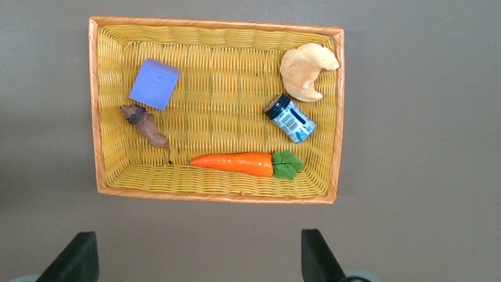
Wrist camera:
- Where is the blue-labelled can at (x=282, y=111) left-right relative to the gripper fingers, and how far?
[A] 108 mm to the right
[B] 108 mm to the left
- [A]
- Which direction along the image's vertical axis must the gripper shift to point at the yellow basket at (x=226, y=60)?
[A] down
[B] up
- [B]
- What is the fingertip distance to the purple cube at (x=157, y=78)?
[A] 261 mm
[B] 396 mm
- [B]
- What lateral offset do the fingertips have to make up to be aligned with the yellow basket at (x=226, y=60)? I need it in millimetres. No need to be exact.
- 20 mm to the right
- Gripper-frame vertical error to the blue-labelled can at (x=282, y=111)? I need it in millimetres. No need to be exact.
- 10 mm up
- How far past the fingertips, in the pointing direction, is the blue-labelled can at (x=282, y=111)?
[A] 655 mm
[B] 397 mm
- [B]
